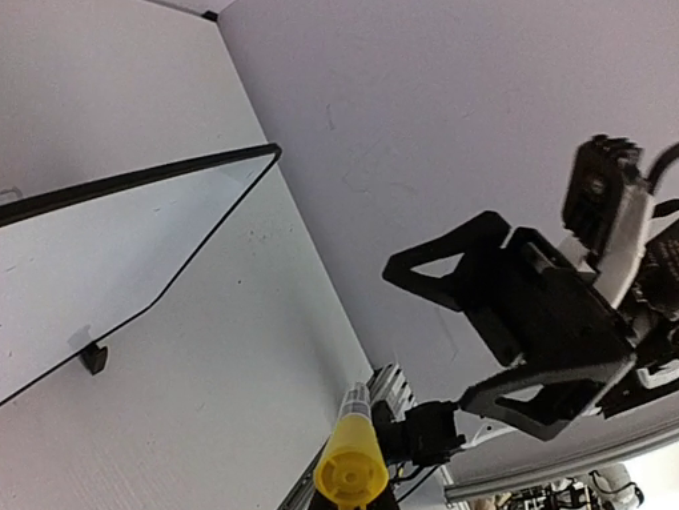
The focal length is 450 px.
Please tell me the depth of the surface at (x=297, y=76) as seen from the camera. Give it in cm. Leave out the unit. 77.2
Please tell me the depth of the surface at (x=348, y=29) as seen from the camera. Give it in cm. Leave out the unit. 72.3
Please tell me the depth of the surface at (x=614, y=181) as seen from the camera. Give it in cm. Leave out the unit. 17.7
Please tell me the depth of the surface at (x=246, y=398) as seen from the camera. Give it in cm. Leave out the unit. 49.3
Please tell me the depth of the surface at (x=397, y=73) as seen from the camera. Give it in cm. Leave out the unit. 70.6
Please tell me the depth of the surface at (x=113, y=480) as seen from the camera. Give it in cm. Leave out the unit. 31.2
